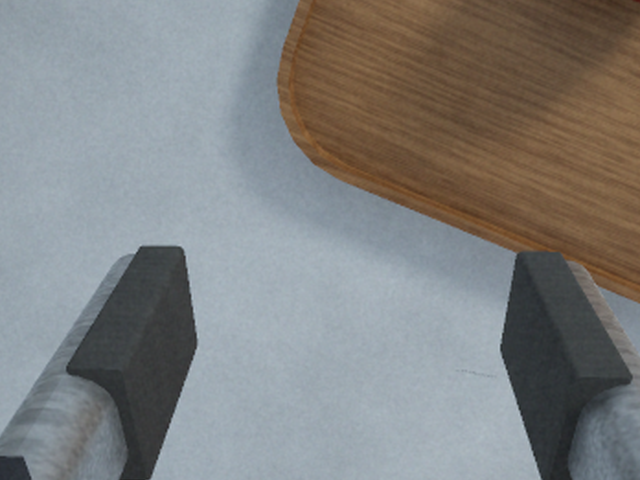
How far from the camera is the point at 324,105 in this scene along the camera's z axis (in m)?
0.166

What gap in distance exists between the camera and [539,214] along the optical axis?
0.553 ft

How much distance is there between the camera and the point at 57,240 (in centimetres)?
19.3

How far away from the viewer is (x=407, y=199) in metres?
0.164

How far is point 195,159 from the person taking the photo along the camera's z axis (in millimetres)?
178

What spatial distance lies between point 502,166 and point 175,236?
10.2cm

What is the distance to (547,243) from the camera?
17.1 cm

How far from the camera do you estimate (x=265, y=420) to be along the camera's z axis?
0.680 feet

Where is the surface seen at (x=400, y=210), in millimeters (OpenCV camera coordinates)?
(24, -9, 176)

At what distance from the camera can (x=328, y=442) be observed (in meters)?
0.207

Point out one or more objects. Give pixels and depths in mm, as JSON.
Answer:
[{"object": "tray", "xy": [563, 92], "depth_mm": 157}]

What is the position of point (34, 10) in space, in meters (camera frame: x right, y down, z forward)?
(-0.081, -0.065, 0.169)
